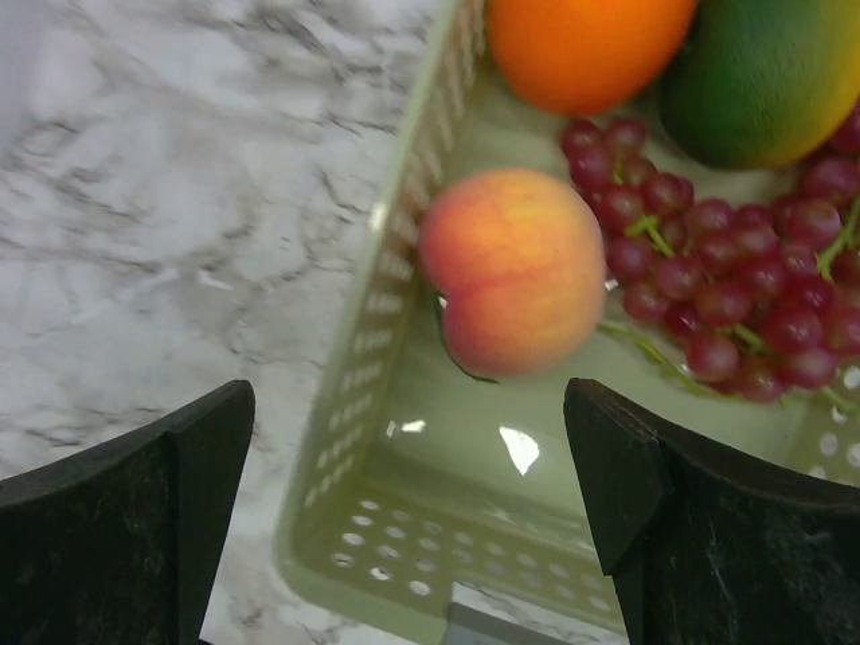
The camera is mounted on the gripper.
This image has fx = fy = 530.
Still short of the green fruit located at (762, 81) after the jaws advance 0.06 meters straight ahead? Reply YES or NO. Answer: YES.
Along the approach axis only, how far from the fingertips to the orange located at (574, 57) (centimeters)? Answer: 11
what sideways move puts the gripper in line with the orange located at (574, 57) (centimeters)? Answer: 6 right
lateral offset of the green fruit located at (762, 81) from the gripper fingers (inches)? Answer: 5 right
